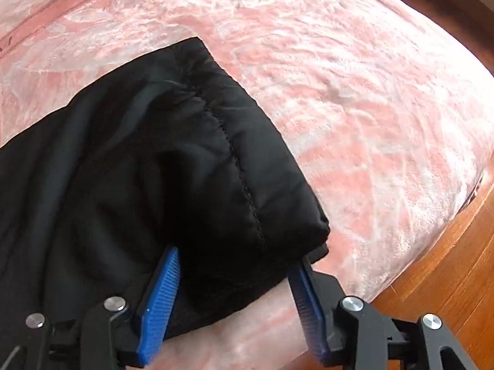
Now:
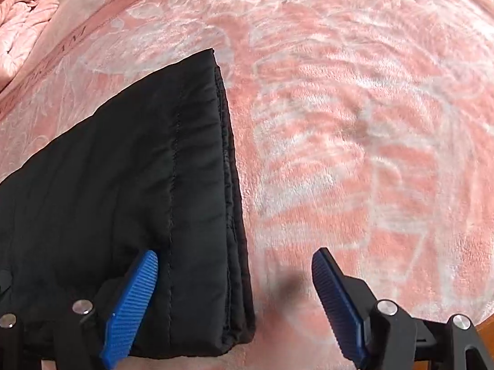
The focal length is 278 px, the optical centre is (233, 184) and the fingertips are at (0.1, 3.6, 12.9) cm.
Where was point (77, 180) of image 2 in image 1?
[76, 160]
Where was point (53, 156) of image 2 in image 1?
[28, 149]
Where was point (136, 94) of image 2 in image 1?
[129, 70]
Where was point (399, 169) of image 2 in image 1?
[371, 115]
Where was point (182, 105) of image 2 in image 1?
[190, 74]
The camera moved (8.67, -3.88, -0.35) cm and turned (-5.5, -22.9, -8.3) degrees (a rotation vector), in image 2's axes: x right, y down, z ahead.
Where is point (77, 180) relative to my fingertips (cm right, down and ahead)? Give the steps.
Match in image 1: (76, 160)
Lens distortion: large, but it has little effect on this depth
Corrected for the turn = (76, 160) rotated by (5.5, 22.9, 8.3) degrees = (206, 125)
Parallax in x = 206 − 77 = 129 px
Pixels from centre = 206 − 233 = -27 px
Depth = (focal length × move right − pixels from centre × move ahead) ÷ parallax = (278 × 8.67 − (-27) × (-0.35)) ÷ 129 = (2410.26 − 9.45) ÷ 129 = 2400.81 ÷ 129 = 18.6 cm
Right of the camera ≈ -11.8 cm
Down from the camera ≈ -0.3 cm
From the fingertips = (right, down, depth) − fingertips = (-11.8, -0.3, 18.6) − (0.1, 3.6, 12.9) = (-11.9, -3.9, 5.7) cm
Between the fingers? no
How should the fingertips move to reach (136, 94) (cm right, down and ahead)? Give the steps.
Match in image 1: (129, 70)
Lens distortion: large, but it has little effect on this depth
Corrected for the turn = (129, 70) rotated by (5.5, 22.9, 8.3) degrees = (261, 39)
Parallax in x = 261 − 136 = 125 px
Pixels from centre = 261 − 233 = 28 px
Depth = (focal length × move right − pixels from centre × move ahead) ÷ parallax = (278 × 8.67 − 28 × (-0.35)) ÷ 125 = (2410.26 − (-9.8)) ÷ 125 = 2420.06 ÷ 125 = 19.4 cm
Right of the camera ≈ -7.4 cm
Down from the camera ≈ -6.8 cm
From the fingertips = (right, down, depth) − fingertips = (-7.4, -6.8, 19.4) − (0.1, 3.6, 12.9) = (-7.5, -10.4, 6.5) cm
Between the fingers? no
